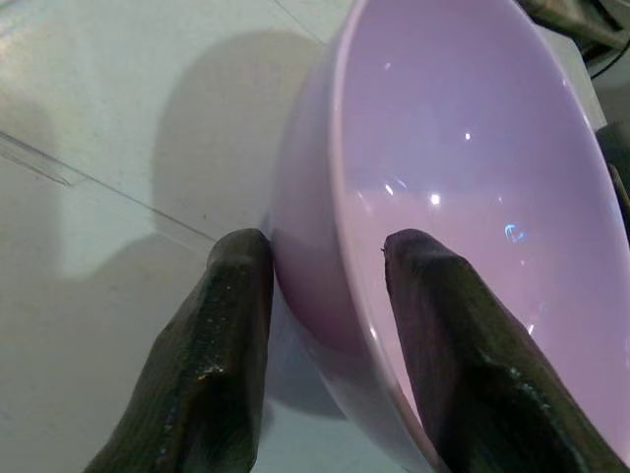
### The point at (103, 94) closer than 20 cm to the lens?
yes

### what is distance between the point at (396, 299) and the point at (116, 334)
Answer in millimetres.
68 mm

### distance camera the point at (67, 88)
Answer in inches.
4.1 in

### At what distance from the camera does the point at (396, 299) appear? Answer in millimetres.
84 mm

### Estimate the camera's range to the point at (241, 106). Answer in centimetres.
13.6 cm

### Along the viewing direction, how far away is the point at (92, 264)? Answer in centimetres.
9.9 cm

